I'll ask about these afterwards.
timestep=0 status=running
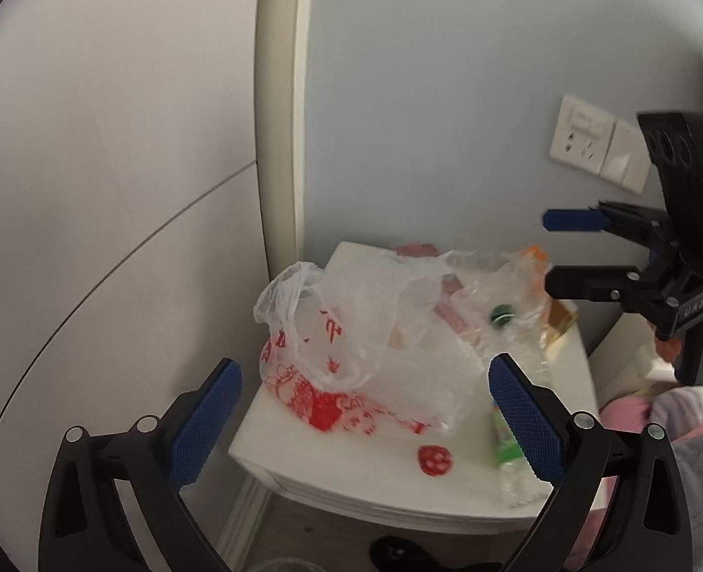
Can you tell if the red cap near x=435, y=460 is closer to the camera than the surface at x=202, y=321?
yes

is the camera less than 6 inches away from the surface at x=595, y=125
no

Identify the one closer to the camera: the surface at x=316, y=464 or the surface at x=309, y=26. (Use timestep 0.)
the surface at x=316, y=464

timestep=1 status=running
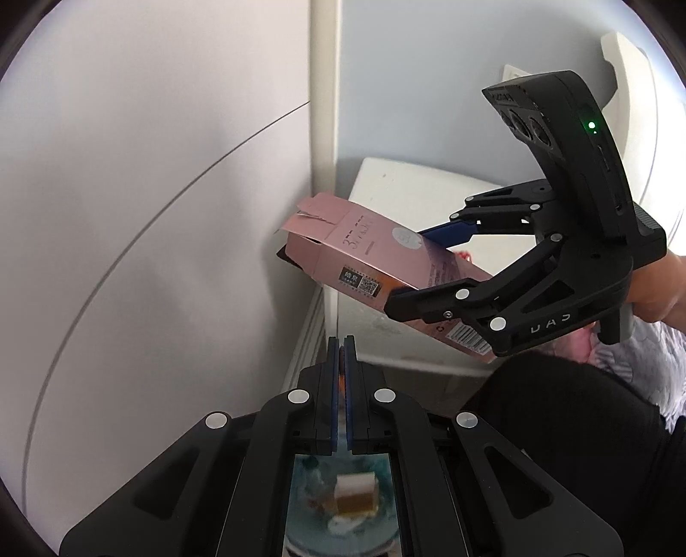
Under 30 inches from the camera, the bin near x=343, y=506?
yes

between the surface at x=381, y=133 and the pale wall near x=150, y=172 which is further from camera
the surface at x=381, y=133

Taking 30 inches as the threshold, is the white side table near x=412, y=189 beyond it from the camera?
no

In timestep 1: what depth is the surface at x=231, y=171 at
10.6 inches

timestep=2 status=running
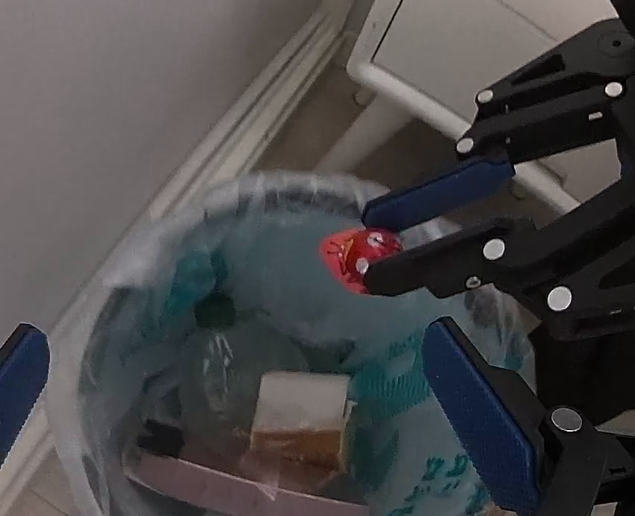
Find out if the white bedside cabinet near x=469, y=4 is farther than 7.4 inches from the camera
yes

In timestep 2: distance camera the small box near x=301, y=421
13.0 inches

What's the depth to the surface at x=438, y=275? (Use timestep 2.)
6.9 inches

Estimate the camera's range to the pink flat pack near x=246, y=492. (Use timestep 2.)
10.0 inches

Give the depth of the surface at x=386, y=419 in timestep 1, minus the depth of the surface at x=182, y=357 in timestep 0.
-9.8 inches

